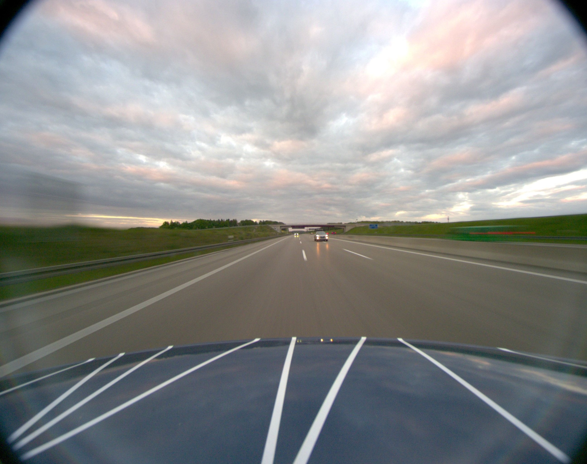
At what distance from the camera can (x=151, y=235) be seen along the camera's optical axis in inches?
621

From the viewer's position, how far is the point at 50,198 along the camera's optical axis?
6953mm

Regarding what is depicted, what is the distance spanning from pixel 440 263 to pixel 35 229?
18.5m

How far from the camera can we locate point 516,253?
8.38 metres

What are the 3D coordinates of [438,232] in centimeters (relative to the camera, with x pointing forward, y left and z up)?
(4694, -3269, 51)

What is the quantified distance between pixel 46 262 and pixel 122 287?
14.3 feet

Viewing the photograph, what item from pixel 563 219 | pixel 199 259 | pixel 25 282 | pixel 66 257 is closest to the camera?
pixel 25 282

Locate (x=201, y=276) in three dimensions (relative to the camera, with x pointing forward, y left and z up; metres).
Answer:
(8.36, 3.76, -1.71)

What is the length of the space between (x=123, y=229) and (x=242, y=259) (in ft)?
27.6

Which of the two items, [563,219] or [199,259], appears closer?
[199,259]

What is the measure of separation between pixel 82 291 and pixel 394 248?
19655 mm

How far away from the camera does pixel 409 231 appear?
194ft

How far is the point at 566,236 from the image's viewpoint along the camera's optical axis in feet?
44.7

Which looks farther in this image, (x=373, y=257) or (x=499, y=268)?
(x=373, y=257)

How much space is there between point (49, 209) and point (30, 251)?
106 inches

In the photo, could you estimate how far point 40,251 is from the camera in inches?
335

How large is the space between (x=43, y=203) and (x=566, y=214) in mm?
48064

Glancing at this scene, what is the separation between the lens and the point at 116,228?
1361 centimetres

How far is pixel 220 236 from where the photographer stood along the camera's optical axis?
27.9 metres

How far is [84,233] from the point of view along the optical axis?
11236 millimetres

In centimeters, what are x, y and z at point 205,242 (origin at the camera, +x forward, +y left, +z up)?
(2212, 953, -84)

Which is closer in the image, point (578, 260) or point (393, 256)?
point (578, 260)

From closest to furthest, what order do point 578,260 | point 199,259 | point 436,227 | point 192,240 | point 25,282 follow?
point 25,282, point 578,260, point 199,259, point 192,240, point 436,227
